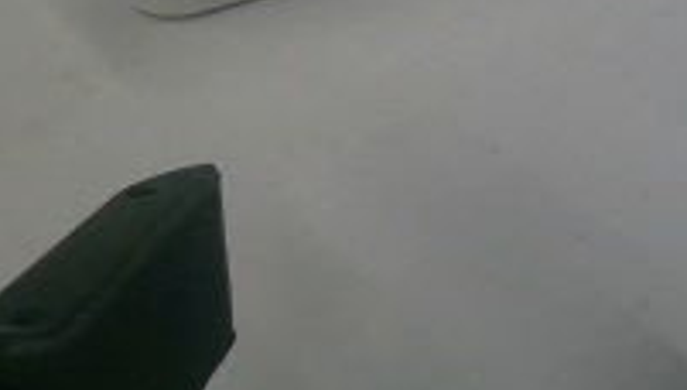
Of the two, the surface at <83, 251> and the surface at <582, 306>, which one is farther back? Tell me briefly. Answer: The surface at <582, 306>, by depth.
Camera distance of the surface at <186, 53>? Tell me briefly. Answer: 16.7cm.
Relative to the camera, is the surface at <305, 343> nearer than the surface at <199, 87>? (yes/no) Answer: Yes
Range to the surface at <510, 388>? Tell me briefly. Answer: Estimated at 11.6cm.
Estimate the distance from the camera to the surface at <446, 384>. Tell me briefly. Answer: About 11.9cm from the camera.
